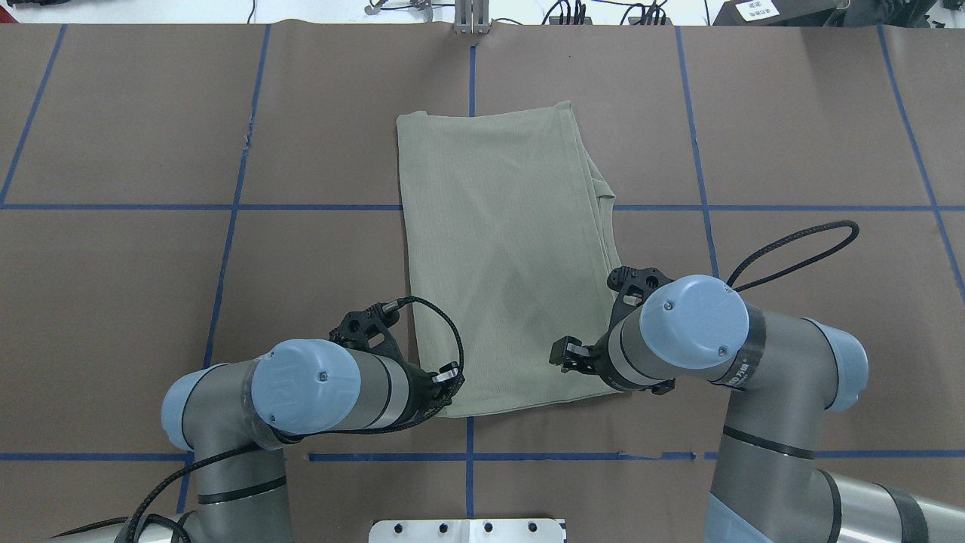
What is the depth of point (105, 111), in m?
0.959
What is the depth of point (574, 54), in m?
1.022
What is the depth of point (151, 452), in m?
0.752
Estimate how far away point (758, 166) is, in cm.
93.3
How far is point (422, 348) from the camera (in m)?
0.766
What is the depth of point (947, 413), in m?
0.789
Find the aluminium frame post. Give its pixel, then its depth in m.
(471, 16), 0.991 m
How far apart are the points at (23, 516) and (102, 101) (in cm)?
70.2
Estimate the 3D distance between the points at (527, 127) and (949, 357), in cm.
76.5
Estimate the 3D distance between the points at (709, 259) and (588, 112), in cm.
34.3
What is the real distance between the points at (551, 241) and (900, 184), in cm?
63.5
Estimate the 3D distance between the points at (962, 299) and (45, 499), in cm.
141.2
